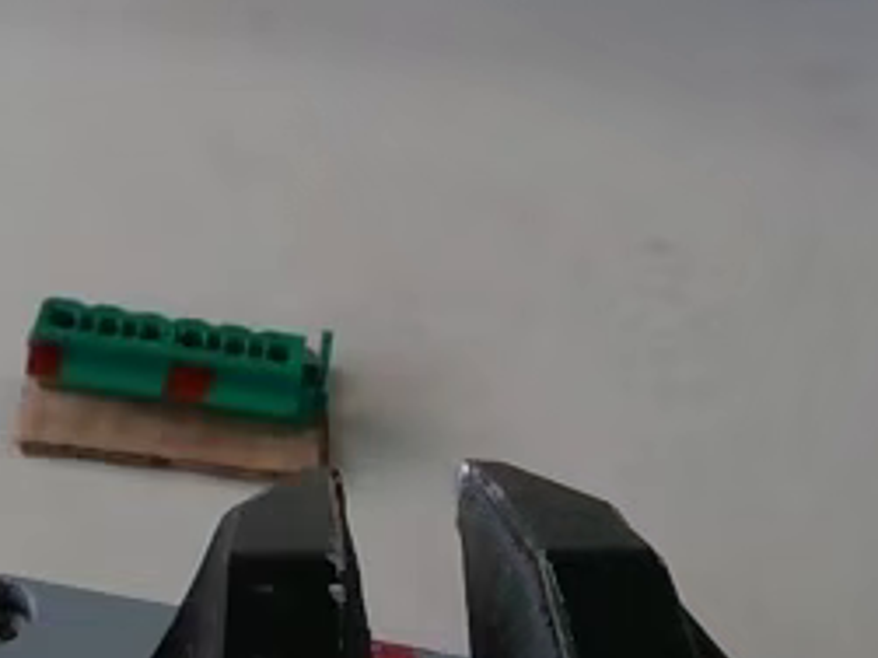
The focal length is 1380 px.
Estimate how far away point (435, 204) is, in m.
0.271
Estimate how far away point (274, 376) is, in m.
0.220
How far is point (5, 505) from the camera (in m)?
0.219
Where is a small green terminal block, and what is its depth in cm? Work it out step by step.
Location: (89, 348)
Edges: (29, 342), (327, 379)
Span in pixels = √((327 - 29)² + (379 - 342)²) = 300 px
Real span ≈ 4.8 cm
Distance from the camera = focal length × real span / span in pixels = 1380 × 4.8 / 300 = 22.1 cm
